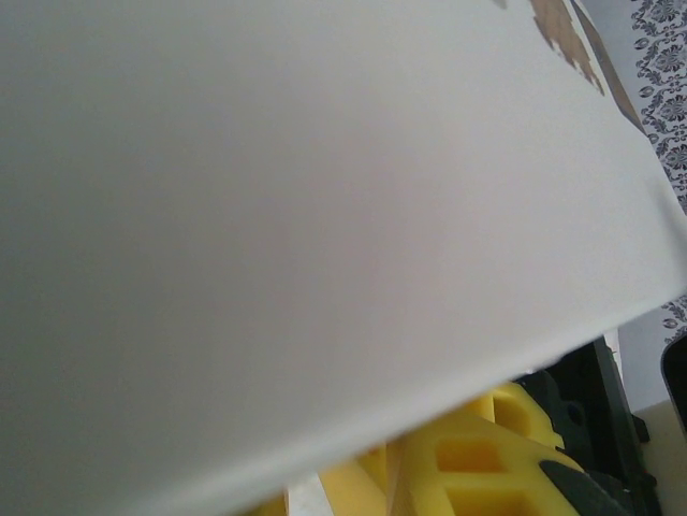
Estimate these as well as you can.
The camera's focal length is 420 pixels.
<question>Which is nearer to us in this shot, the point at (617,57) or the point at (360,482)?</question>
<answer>the point at (360,482)</answer>
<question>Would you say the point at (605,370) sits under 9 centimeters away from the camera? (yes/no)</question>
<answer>no</answer>
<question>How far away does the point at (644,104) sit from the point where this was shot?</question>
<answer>about 53.1 centimeters</answer>
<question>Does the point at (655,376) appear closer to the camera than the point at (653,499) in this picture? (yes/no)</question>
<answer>no</answer>
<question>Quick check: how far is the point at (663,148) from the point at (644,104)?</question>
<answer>about 6.1 centimeters</answer>
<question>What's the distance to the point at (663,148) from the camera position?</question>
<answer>about 52.3 centimeters</answer>
